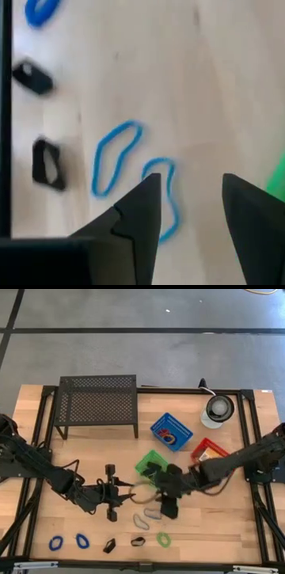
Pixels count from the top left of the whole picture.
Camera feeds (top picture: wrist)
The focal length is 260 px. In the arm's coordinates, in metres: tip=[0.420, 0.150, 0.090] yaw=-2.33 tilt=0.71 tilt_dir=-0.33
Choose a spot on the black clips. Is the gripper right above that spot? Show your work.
Black clips: at (48, 162)
Going straight down, the gripper lands at: (227, 198)
Error right in the image ≈ -0.167 m
Error up in the image ≈ 0.035 m
Image right, in the arm's axes = (cos(yaw), sin(yaw)) = (cos(-2.33), sin(-2.33)) = (-0.688, -0.725)
Image up, in the arm's axes = (-sin(yaw), cos(yaw)) = (0.725, -0.688)
Move = error right × image right + error up × image up = -0.167 × (-0.688, -0.725) + 0.035 × (0.725, -0.688) = (0.140, 0.097) m
New position = tip + move = (0.420, 0.150) + (0.140, 0.097) = (0.560, 0.247) m
Length of the move = √(0.140² + 0.097²) = 0.170 m
Lined up (within 0.02 m)? 0.170 ≥ 0.02, so no
